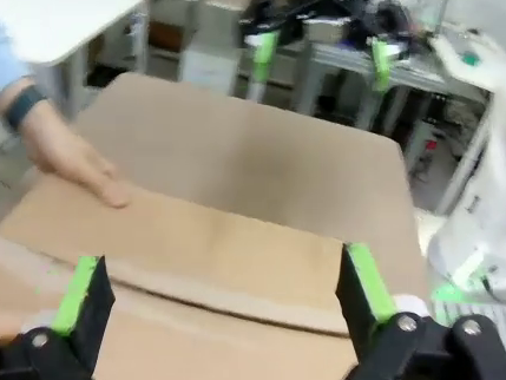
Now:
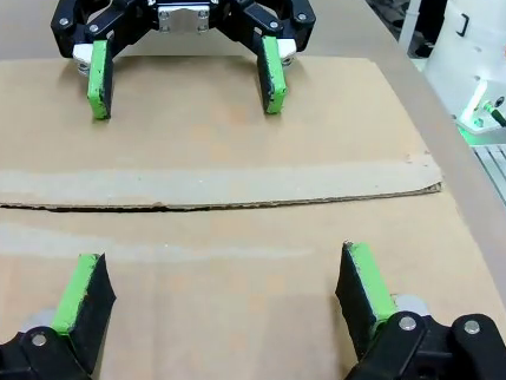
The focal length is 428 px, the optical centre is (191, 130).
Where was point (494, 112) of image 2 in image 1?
[483, 278]
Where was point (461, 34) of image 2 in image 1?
[469, 211]
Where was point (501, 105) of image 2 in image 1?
[494, 272]
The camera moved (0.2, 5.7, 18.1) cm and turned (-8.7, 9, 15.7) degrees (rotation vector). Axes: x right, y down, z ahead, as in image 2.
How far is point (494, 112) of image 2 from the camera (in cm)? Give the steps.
Same point in image 1: (483, 278)
Lens distortion: too large to triangulate
Depth by eye ≈ 54.5 cm
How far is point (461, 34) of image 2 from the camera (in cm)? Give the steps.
Same point in image 1: (469, 211)
Lens distortion: too large to triangulate
Depth by eye ≈ 51.7 cm
